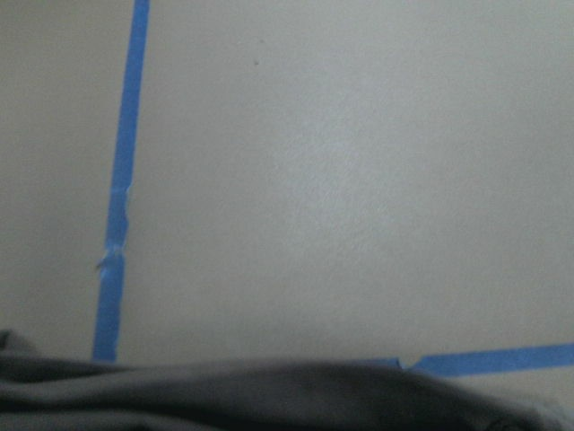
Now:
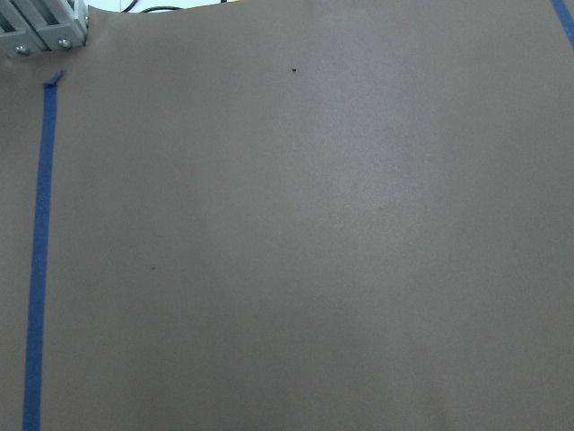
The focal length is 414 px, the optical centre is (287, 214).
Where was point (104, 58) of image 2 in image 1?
out of view
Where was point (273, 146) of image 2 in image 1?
out of view
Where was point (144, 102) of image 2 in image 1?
out of view
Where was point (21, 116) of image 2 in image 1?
out of view
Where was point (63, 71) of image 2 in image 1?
out of view
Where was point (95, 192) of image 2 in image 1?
out of view
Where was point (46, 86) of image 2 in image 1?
out of view
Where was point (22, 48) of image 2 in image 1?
out of view
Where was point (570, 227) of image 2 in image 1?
out of view
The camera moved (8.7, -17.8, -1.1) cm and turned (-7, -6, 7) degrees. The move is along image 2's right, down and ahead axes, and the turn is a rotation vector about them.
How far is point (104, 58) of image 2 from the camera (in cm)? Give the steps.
In image 1: out of view, so can't triangulate
Depth by eye ≈ 33.2 cm
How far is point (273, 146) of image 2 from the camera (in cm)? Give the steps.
In image 1: out of view, so can't triangulate
Depth by eye ≈ 29.7 cm
